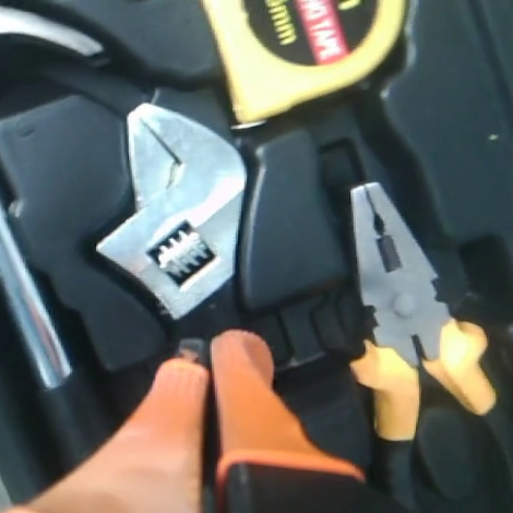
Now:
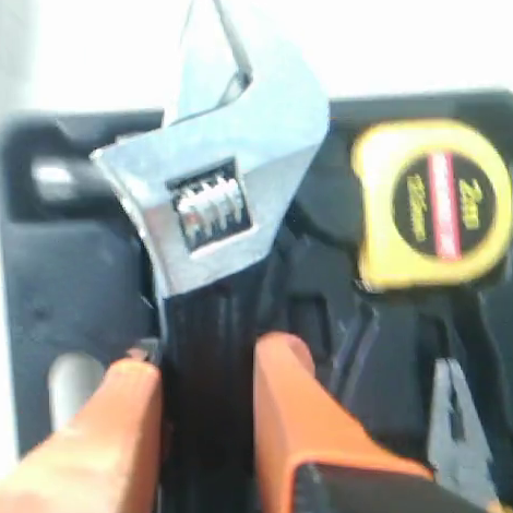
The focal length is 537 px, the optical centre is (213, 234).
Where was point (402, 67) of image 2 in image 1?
out of view
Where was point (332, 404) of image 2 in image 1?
on the gripper
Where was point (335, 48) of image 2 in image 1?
out of view
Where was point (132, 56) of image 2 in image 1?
out of view
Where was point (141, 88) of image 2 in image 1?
out of view
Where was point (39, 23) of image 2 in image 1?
out of view
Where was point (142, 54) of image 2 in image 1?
out of view
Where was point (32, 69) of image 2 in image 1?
out of view
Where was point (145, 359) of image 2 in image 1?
on the gripper
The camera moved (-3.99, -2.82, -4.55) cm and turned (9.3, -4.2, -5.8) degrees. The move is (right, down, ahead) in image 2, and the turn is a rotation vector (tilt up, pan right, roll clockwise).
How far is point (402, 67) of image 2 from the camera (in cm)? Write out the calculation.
Same point in image 1: out of view, so can't triangulate
Depth ≈ 22.8 cm
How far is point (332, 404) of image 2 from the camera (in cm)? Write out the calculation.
Same point in image 1: it moves with the camera, so can't triangulate
Depth ≈ 8.8 cm
